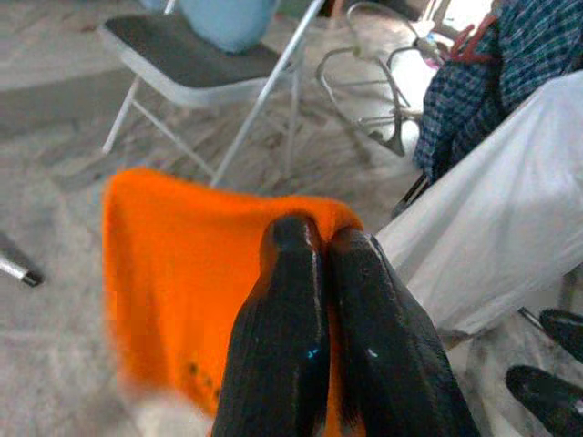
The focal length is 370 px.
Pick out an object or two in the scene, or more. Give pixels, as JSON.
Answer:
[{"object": "orange fabric", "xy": [182, 247]}]

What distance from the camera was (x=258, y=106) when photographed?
0.88m

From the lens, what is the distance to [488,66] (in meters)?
0.55

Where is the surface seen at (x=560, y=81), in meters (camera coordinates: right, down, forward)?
(0.340, -0.174, 0.466)

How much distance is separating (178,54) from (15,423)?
79.7 centimetres

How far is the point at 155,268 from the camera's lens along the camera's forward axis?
0.504 feet

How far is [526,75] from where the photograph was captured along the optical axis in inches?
20.55

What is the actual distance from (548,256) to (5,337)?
105.6 cm

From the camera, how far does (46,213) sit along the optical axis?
0.92 meters

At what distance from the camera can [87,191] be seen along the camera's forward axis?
987 millimetres

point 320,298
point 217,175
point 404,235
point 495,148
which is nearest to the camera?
point 320,298

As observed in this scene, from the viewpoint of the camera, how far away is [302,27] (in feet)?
2.78

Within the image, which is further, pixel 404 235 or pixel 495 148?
pixel 404 235

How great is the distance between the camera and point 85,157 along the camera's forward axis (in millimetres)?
1063

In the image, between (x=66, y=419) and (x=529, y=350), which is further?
(x=529, y=350)

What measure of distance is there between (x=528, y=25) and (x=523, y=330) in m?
0.88

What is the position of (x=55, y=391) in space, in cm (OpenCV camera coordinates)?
(-45.3, 32.9, 68.9)

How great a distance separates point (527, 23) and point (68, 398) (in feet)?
3.23
